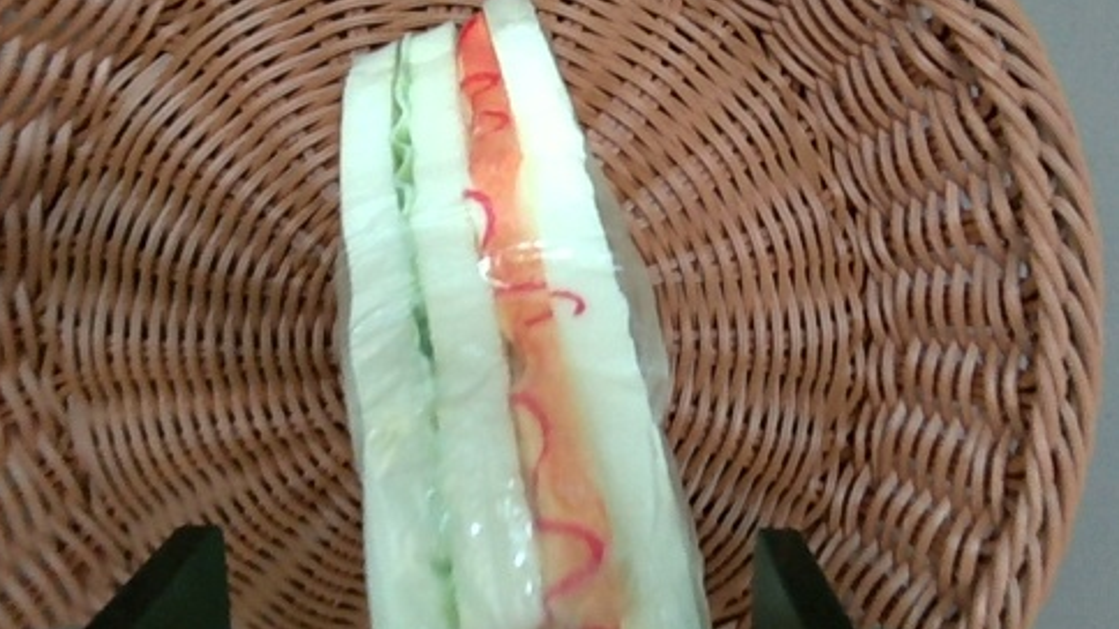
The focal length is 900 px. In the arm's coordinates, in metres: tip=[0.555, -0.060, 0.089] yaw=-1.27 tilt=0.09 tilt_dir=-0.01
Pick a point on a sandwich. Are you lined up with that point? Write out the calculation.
Sandwich: pixel (512, 408)
Where the gripper would land: (497, 544)
Offset right in the picture ≈ 0.004 m
Offset up in the picture ≈ 0.030 m
Picture right, in the arm's axes = (cos(yaw), sin(yaw)) = (cos(-1.27), sin(-1.27)) = (0.296, -0.955)
Picture up, in the arm's axes = (-sin(yaw), cos(yaw)) = (0.955, 0.296)
Move = offset right × picture right + offset up × picture up = 0.004 × (0.296, -0.955) + 0.030 × (0.955, 0.296) = (0.030, 0.005) m
Target = tip + move = (0.555, -0.060) + (0.030, 0.005) = (0.585, -0.055) m
Distance to move = √(0.030² + 0.005²) = 0.030 m
Lined up (within 0.02 m)? 0.030 ≥ 0.02, so no
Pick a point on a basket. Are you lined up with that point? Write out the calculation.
Basket: pixel (93, 153)
Where the gripper would land: (497, 544)
Offset right in the picture ≈ -0.107 m
Offset up in the picture ≈ 0.074 m
Picture right, in the arm's axes = (cos(yaw), sin(yaw)) = (cos(-1.27), sin(-1.27)) = (0.296, -0.955)
Picture up, in the arm's axes = (-sin(yaw), cos(yaw)) = (0.955, 0.296)
Move = offset right × picture right + offset up × picture up = -0.107 × (0.296, -0.955) + 0.074 × (0.955, 0.296) = (0.039, 0.124) m
Target = tip + move = (0.555, -0.060) + (0.039, 0.124) = (0.594, 0.064) m
Distance to move = √(0.039² + 0.124²) = 0.130 m
Lined up (within 0.02 m)? 0.130 ≥ 0.02, so no
